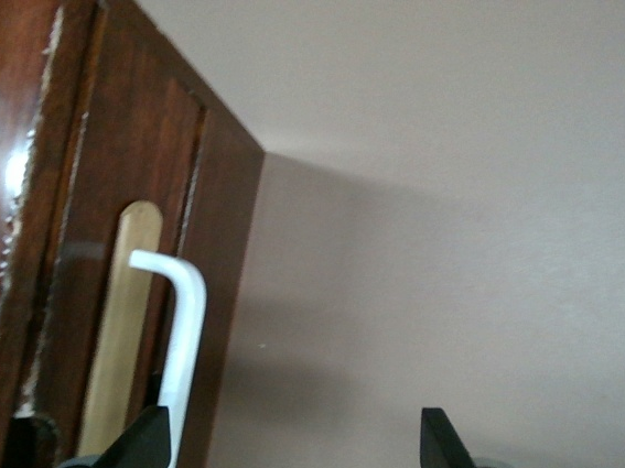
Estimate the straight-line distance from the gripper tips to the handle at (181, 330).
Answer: ~60 millimeters
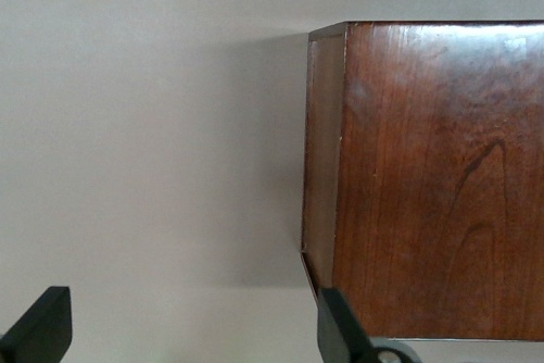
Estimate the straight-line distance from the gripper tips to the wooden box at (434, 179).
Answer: ~351 millimeters
